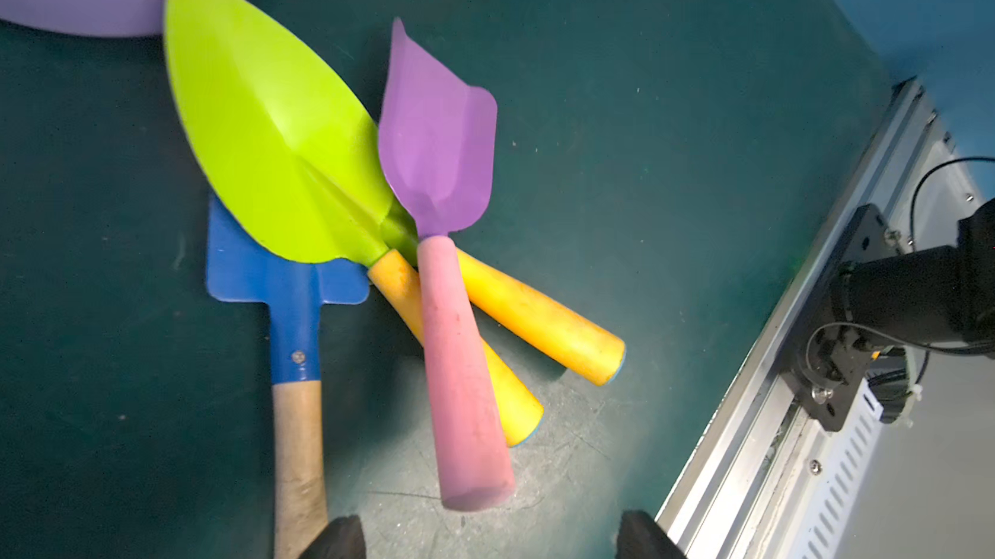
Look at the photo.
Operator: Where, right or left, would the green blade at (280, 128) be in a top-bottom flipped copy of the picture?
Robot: left
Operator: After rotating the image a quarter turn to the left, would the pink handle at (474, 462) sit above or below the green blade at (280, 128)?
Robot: above
